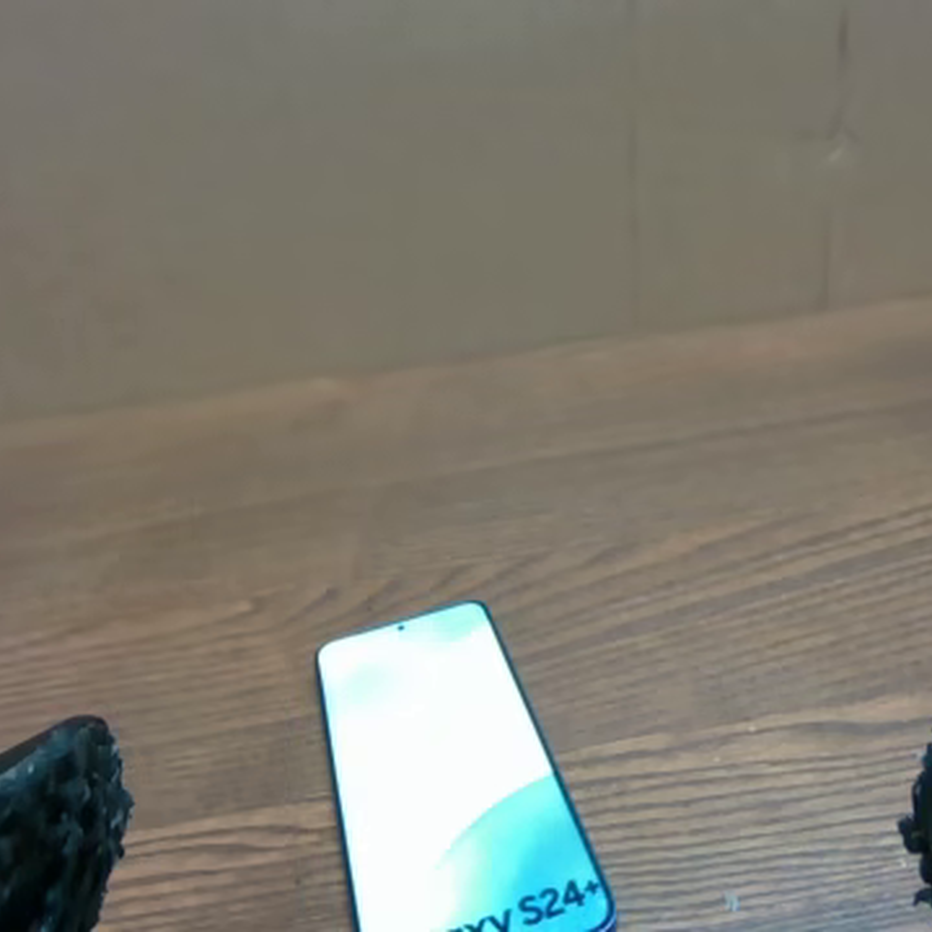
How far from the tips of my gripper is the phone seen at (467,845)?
0.191m.
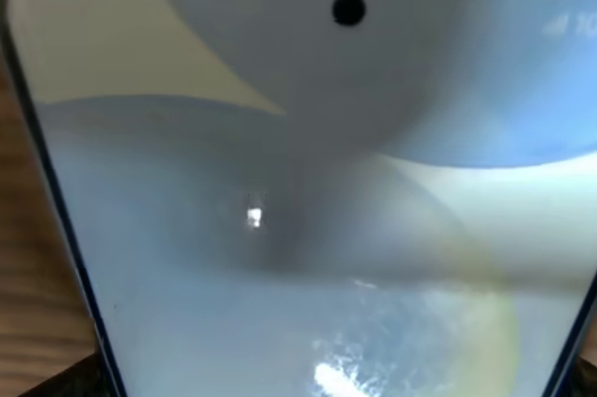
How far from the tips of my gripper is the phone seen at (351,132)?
0.055m.
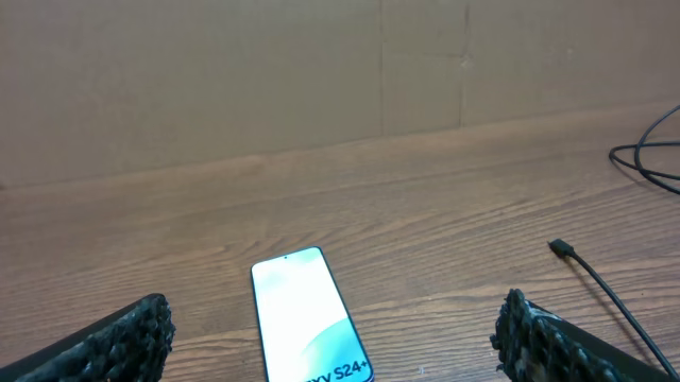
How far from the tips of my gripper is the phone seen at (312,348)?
0.191m.
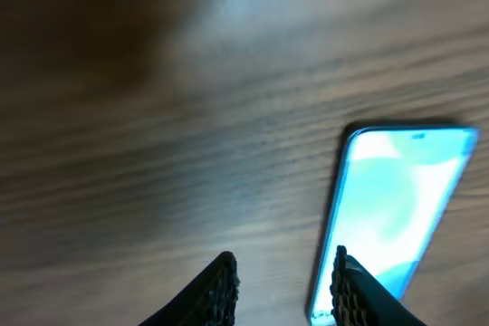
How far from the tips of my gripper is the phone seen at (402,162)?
0.086m.
